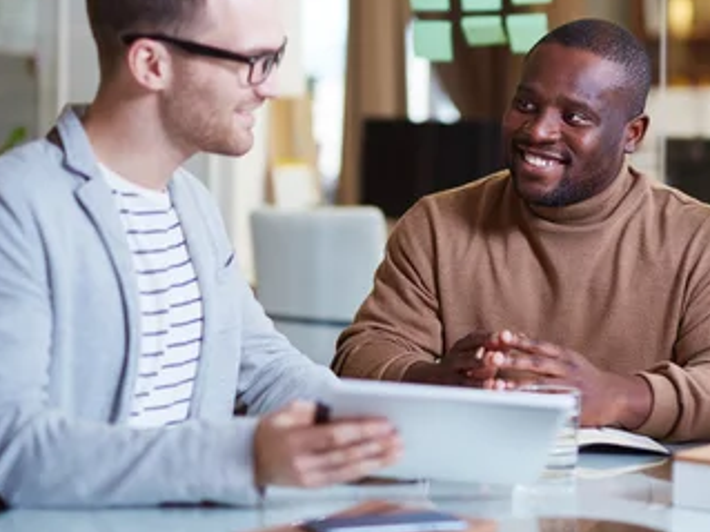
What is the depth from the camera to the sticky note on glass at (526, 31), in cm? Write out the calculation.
Edge pixels: (506, 29), (547, 29)
Physical size across the view ≈ 10.0 cm
Size in pixels = 547 - 506 = 41 px
Focal length ≈ 1700 px
Depth = focal length × physical size / size in pixels = 1700 × 10.0 / 41 = 414.6 cm
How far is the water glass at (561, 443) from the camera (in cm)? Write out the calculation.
Edge pixels: (548, 384), (548, 480)
Physical size across the view ≈ 10.9 cm
Size in pixels = 480 - 384 = 96 px
Depth = focal length × physical size / size in pixels = 1700 × 10.9 / 96 = 193.0 cm
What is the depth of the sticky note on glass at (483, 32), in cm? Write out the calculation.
Edge pixels: (461, 29), (505, 29)
Physical size across the view ≈ 10.7 cm
Size in pixels = 505 - 461 = 44 px
Depth = focal length × physical size / size in pixels = 1700 × 10.7 / 44 = 413.4 cm
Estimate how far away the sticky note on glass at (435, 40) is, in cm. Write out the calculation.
Edge pixels: (432, 19), (432, 62)
Physical size across the view ≈ 10.5 cm
Size in pixels = 62 - 19 = 43 px
Depth = focal length × physical size / size in pixels = 1700 × 10.5 / 43 = 415.1 cm
